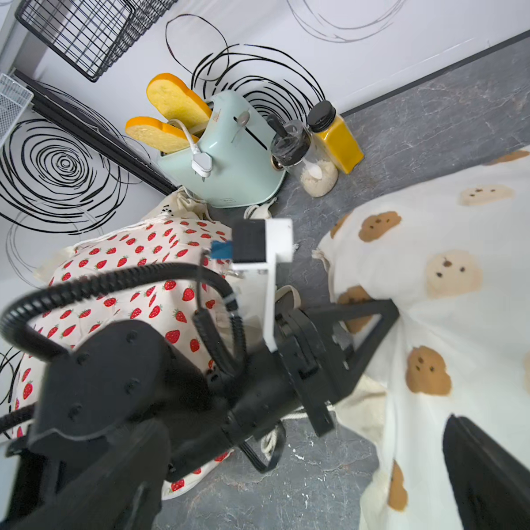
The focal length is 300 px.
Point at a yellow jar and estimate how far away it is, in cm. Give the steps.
Location: (327, 124)
Edges: (312, 108), (357, 164)
Span in the image = √((357 - 312)² + (164 - 108)²) = 72 px
True span ≈ 10.8 cm
Depth = focal length · true span / span in the image = 300 · 10.8 / 72 = 45.0 cm
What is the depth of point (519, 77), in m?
0.395
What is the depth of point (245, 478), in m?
0.399
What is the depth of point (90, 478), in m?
0.068
